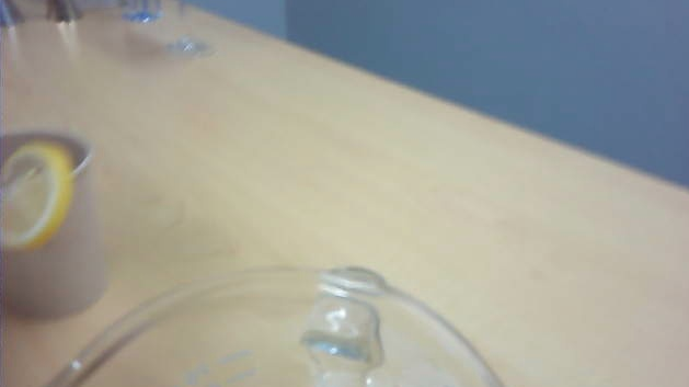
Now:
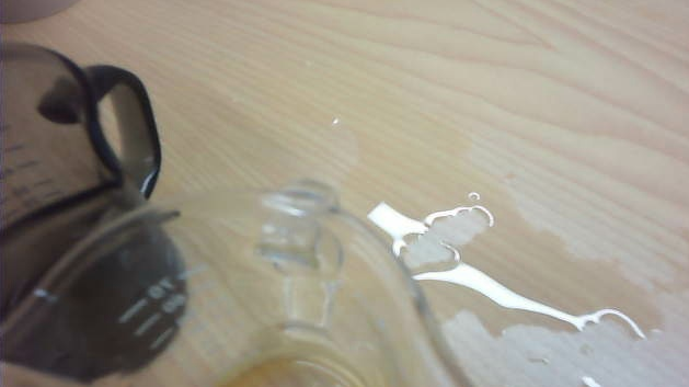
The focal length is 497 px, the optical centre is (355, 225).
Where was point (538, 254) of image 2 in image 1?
out of view
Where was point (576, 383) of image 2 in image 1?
out of view
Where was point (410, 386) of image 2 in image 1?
out of view
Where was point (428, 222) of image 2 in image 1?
out of view
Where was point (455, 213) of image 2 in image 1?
out of view
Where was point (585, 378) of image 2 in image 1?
out of view
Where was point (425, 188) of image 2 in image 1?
out of view
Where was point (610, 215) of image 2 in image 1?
out of view
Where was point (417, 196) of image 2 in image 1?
out of view
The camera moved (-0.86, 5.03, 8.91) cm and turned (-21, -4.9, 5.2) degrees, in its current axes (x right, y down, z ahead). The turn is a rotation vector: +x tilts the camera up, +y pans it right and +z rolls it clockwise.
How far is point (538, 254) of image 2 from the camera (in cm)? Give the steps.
Same point in image 1: out of view, so can't triangulate
Depth by eye: about 13.9 cm
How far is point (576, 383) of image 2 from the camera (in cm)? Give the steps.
Same point in image 1: out of view, so can't triangulate
Depth by eye: about 12.0 cm
